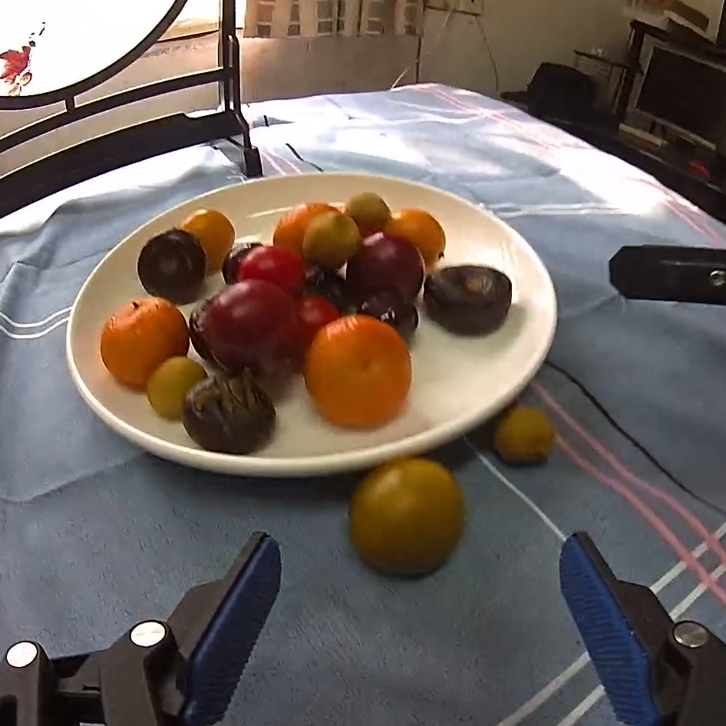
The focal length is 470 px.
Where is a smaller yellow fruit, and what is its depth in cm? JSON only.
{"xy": [525, 435], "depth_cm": 18.8}
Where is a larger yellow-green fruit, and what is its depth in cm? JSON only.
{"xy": [406, 516], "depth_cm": 14.6}
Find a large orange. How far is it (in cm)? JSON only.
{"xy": [358, 370], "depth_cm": 17.7}
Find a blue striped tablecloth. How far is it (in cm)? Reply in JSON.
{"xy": [41, 531], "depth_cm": 14.7}
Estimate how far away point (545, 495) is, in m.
0.188
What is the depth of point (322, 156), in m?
0.437
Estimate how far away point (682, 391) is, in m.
0.238
